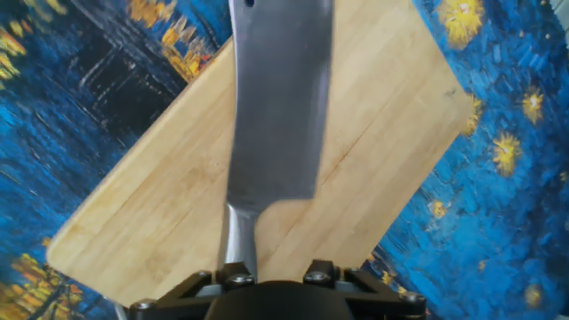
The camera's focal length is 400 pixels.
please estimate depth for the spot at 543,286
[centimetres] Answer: Around 59.9 cm.
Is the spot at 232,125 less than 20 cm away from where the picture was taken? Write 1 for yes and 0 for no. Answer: 0
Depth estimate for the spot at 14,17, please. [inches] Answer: Approximately 9.2 in.
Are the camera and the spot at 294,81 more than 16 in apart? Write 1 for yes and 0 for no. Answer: 0
